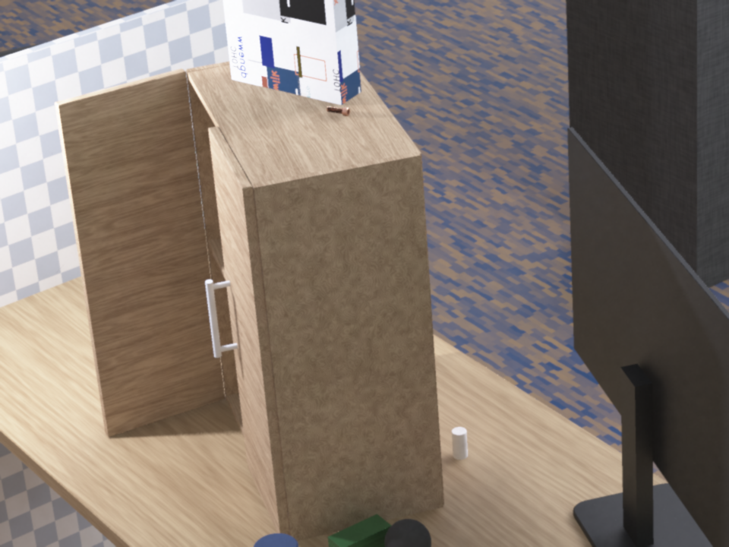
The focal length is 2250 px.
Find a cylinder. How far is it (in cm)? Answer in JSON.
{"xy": [459, 443], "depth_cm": 341.0}
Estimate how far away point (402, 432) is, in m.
3.239
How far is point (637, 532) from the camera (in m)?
3.171
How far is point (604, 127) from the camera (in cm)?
565.7
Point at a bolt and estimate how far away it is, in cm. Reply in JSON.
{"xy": [339, 110], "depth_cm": 316.1}
